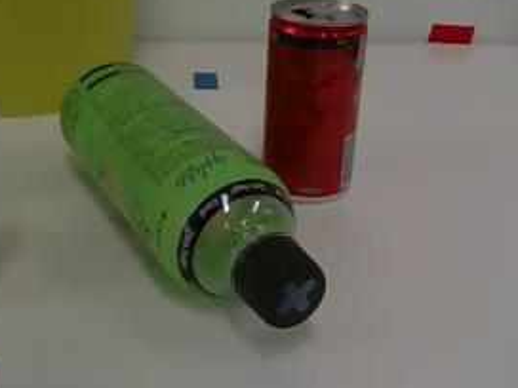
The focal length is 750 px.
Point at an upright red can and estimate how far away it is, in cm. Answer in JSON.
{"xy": [315, 96], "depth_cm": 38.7}
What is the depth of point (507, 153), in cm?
50.1
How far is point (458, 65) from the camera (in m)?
0.66
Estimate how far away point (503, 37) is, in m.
0.73
